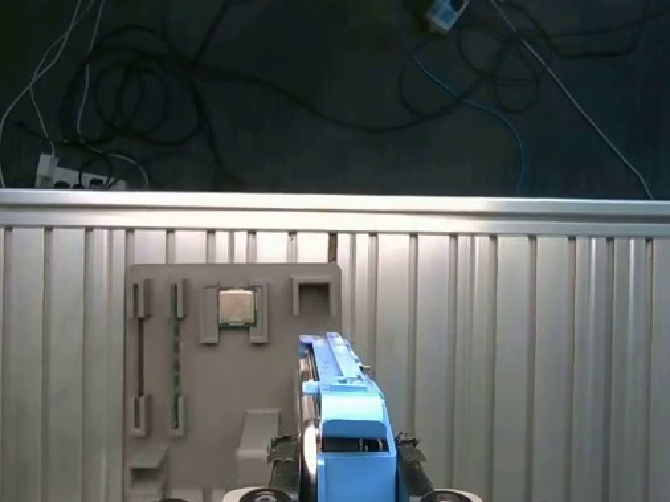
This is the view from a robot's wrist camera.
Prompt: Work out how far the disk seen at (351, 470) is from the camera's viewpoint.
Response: I'd say 136 millimetres.

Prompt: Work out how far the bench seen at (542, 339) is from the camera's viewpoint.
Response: I'd say 530 millimetres.

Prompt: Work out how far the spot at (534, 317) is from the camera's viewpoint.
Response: I'd say 530 millimetres.

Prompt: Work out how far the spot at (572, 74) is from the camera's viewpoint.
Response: I'd say 1402 millimetres.

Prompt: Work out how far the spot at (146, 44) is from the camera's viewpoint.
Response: I'd say 1322 millimetres.

